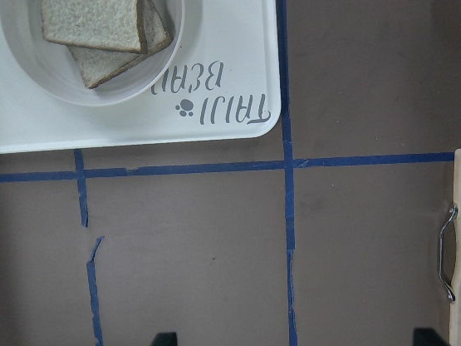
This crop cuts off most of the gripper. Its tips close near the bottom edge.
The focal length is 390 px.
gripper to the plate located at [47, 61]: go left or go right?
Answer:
Left
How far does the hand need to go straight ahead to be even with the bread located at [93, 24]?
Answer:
25.8 cm
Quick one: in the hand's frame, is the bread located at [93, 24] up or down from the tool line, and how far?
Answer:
Up: 21.4 cm
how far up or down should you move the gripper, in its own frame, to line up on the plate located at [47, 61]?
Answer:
Up: 18.5 cm
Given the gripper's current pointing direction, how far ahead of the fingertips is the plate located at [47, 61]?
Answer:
29.3 cm
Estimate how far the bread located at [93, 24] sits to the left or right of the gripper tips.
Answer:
Left: 19.0 cm
